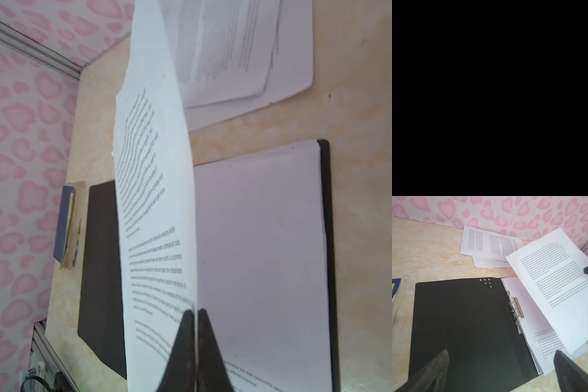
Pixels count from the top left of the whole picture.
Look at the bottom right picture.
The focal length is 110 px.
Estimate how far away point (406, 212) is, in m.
0.462
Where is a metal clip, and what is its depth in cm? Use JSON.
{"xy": [519, 307], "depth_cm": 34.5}
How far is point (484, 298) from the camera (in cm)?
34.8
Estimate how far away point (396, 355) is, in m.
0.226
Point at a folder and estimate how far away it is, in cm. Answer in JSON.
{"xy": [457, 323], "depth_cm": 28.8}
